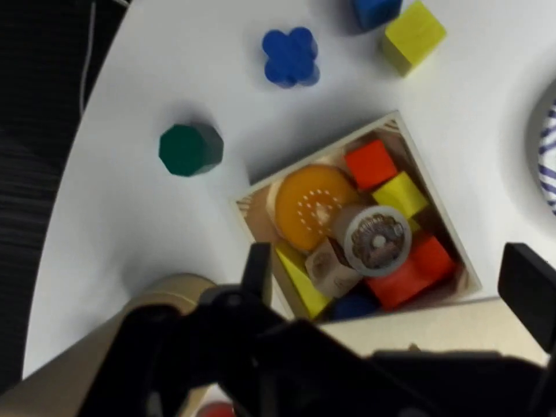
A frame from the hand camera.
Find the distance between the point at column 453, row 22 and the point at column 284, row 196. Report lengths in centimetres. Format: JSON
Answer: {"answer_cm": 18}
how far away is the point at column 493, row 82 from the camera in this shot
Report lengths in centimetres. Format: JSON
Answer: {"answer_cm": 31}
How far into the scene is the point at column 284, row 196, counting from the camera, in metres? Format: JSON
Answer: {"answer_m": 0.34}
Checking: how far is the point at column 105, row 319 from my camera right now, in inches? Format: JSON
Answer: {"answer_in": 16}
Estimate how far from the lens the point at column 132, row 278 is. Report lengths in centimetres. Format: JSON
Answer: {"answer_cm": 40}
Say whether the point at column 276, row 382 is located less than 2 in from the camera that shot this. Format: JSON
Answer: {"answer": false}
